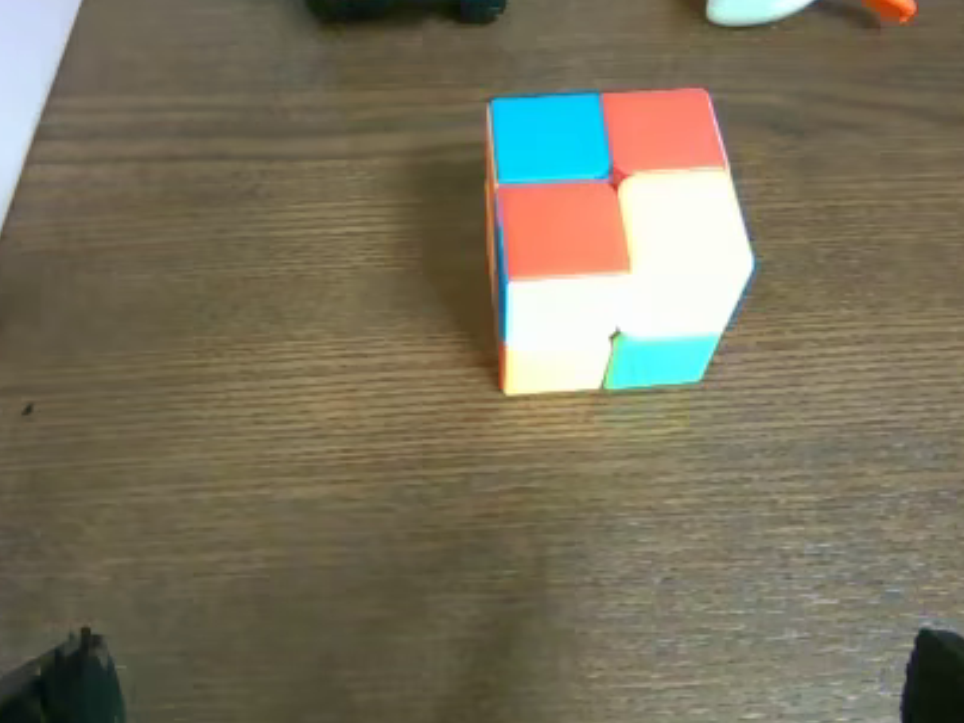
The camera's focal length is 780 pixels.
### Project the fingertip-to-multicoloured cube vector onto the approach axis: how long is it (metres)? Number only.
0.083

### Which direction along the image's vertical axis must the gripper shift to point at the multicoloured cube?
up

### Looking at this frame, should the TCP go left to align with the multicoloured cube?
No

